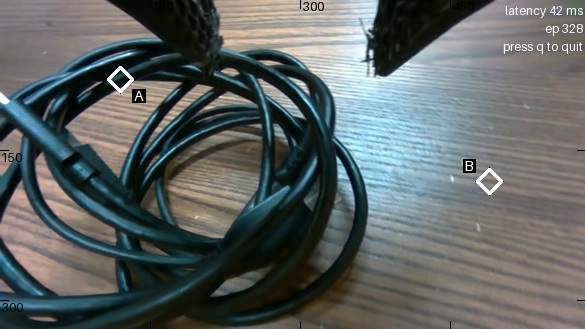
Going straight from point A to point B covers 158 mm.
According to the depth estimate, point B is 127 mm from the camera.
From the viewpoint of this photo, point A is 114 mm away.
